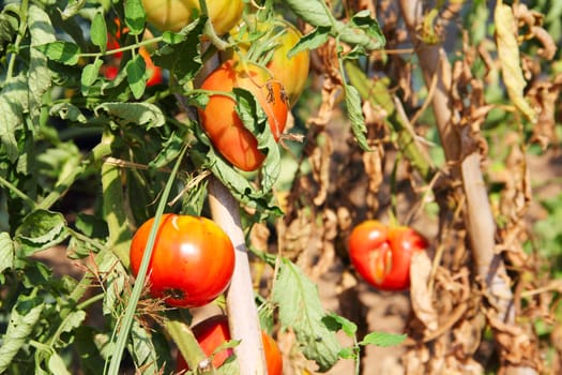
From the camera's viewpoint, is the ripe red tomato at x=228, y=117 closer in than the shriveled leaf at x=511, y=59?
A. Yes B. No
A. Yes
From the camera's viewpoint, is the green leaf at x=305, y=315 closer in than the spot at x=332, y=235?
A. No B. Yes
B. Yes
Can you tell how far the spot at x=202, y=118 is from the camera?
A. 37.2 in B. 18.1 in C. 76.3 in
A. 37.2 in
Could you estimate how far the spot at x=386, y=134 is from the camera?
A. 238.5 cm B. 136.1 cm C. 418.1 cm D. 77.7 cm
B. 136.1 cm
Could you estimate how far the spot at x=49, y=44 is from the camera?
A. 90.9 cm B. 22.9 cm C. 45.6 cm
A. 90.9 cm
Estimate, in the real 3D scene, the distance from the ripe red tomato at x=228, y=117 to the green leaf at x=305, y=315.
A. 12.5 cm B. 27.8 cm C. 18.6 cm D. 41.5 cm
C. 18.6 cm
